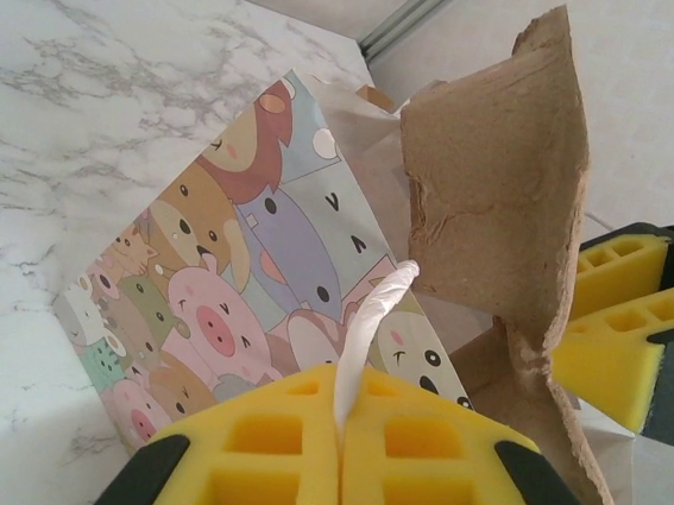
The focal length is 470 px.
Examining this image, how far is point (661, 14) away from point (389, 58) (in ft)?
1.34

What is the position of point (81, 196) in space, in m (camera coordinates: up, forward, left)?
(0.043, 0.355, 0.196)

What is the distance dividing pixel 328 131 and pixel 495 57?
68.5cm

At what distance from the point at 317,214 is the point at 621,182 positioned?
62.8cm

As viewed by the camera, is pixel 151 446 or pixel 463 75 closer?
pixel 151 446

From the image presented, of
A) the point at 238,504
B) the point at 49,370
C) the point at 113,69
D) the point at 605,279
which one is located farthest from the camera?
the point at 113,69

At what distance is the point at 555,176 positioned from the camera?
0.379ft

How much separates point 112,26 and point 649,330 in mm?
484

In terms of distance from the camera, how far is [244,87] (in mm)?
533

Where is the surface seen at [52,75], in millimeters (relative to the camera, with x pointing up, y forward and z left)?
(144, 372, 230)

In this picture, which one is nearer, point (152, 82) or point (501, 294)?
point (501, 294)

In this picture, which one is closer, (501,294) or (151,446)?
(151,446)

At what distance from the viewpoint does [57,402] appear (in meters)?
0.30

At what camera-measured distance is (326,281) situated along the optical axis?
0.501 ft

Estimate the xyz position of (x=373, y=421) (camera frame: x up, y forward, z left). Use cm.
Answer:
(-2.5, 7.0, -0.6)

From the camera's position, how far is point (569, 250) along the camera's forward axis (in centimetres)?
12.1

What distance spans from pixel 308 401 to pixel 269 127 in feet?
0.30

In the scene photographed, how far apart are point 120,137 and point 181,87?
101 millimetres

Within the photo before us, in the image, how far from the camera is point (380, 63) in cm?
83.9

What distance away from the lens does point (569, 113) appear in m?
0.11

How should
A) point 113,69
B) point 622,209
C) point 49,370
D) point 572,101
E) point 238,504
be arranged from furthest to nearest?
1. point 622,209
2. point 113,69
3. point 49,370
4. point 572,101
5. point 238,504

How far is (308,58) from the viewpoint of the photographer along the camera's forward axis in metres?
0.65

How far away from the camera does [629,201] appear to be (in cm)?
62.2
